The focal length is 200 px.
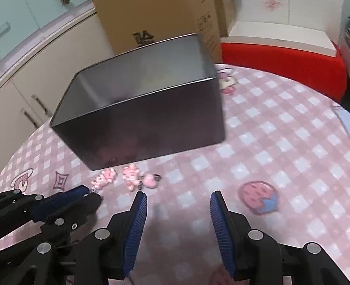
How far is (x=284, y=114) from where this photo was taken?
0.178 meters

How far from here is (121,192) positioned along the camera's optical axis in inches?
6.69

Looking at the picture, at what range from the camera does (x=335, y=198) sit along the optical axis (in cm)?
11.5

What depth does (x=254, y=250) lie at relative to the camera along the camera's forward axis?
0.214 feet

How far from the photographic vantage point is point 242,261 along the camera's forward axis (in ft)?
0.202

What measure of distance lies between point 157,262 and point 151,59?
193mm

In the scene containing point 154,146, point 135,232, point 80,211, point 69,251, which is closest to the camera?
point 69,251

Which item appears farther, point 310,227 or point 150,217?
point 150,217

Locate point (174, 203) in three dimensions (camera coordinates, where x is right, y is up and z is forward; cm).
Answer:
(0.0, -4.8, 15.2)

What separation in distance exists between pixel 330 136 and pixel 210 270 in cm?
15.8

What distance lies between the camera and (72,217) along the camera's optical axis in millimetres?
131

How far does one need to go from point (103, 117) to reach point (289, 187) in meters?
0.152

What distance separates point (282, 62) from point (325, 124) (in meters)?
0.994

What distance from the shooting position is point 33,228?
16.5cm

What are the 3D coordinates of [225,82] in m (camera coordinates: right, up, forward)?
(0.060, 0.073, 0.230)

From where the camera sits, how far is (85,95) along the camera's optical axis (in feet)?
0.699

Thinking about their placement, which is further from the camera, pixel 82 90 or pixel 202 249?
pixel 82 90
